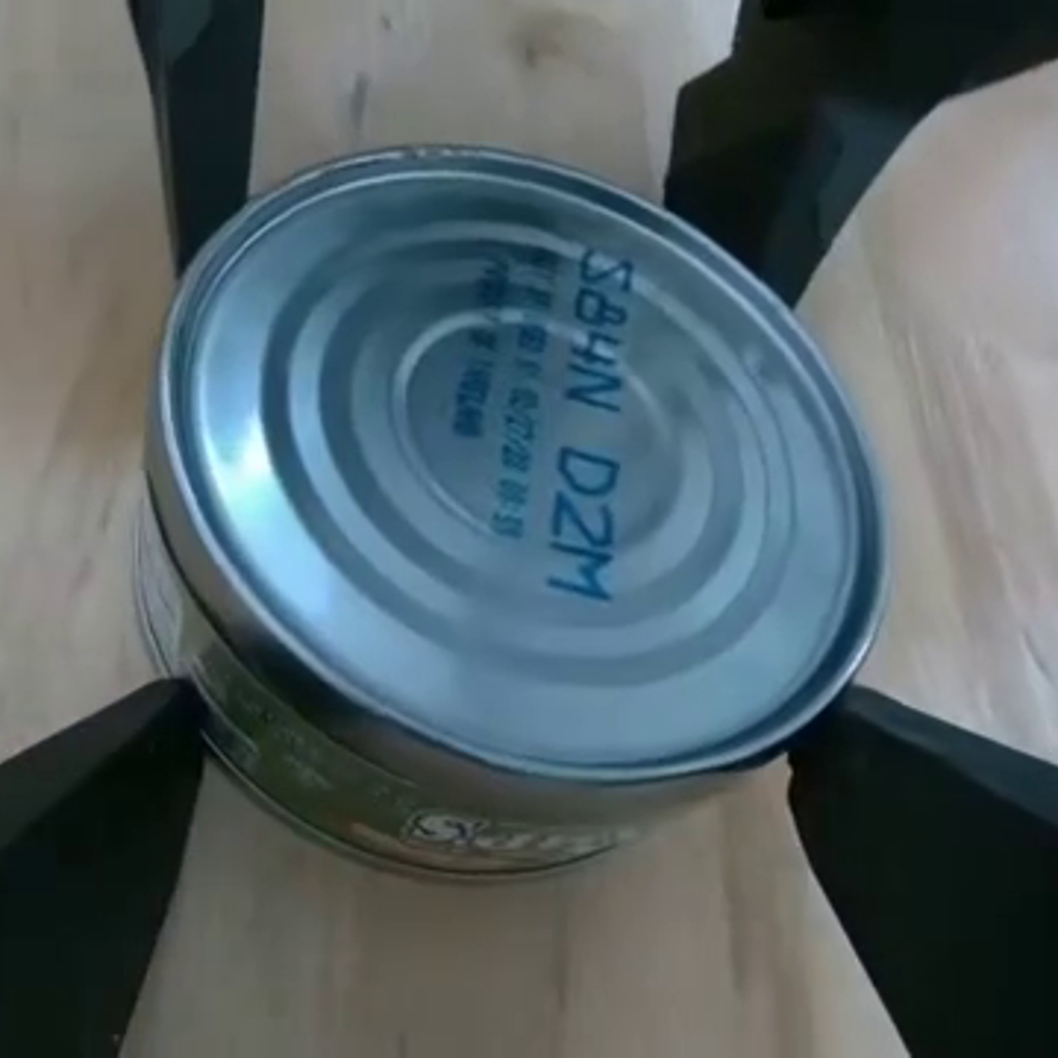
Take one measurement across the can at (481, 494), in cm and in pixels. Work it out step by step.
Real span ≈ 7.0 cm
Edge pixels: (299, 178), (665, 812)
Span in the image = sqrt((665 - 299)^2 + (812 - 178)^2) = 732 px
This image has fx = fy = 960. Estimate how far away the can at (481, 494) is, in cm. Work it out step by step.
Depth = focal length * real span / span in the image = 960 * 7.0 / 732 = 9.2 cm
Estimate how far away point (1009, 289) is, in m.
0.177
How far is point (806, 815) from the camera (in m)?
0.099
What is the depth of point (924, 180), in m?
0.189
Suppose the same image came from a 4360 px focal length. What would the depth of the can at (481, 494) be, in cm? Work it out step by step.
Depth = focal length * real span / span in the image = 4360 * 7.0 / 732 = 41.7 cm
